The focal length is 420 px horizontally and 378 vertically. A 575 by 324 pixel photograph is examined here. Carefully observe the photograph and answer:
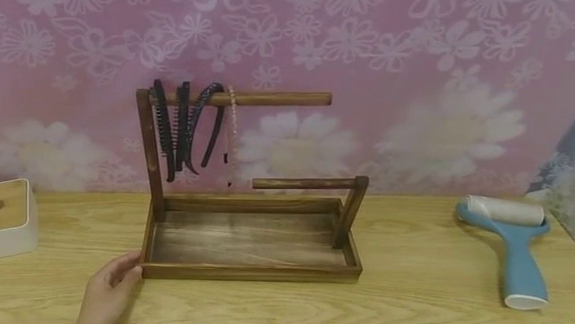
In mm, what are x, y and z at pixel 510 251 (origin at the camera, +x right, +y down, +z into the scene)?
(300, 139, 633)

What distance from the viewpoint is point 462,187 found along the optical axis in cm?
75.3

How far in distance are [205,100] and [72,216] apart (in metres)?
0.343

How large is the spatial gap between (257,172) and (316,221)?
12.7 centimetres

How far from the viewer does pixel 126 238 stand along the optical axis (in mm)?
603

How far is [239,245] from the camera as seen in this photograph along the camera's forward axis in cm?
61.9

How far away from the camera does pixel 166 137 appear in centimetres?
52.1

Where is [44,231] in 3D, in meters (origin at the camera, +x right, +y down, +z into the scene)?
(-0.378, 0.118, 0.593)

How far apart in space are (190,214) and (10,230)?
269 millimetres

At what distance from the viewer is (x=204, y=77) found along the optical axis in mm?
552

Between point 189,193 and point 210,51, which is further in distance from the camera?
point 189,193

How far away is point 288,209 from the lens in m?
0.661

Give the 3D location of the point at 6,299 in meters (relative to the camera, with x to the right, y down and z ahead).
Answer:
(-0.375, 0.202, 0.487)

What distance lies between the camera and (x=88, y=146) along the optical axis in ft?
2.008

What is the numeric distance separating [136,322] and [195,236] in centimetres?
17.1

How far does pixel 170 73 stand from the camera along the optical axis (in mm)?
539

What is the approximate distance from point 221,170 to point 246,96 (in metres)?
0.206

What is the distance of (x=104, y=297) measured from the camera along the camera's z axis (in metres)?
0.462

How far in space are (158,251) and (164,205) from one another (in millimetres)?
82
